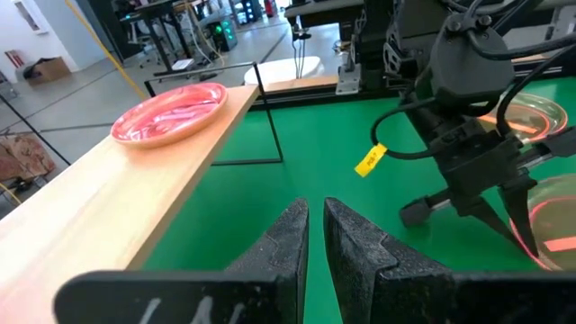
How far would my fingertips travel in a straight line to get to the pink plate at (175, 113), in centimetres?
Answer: 34.6
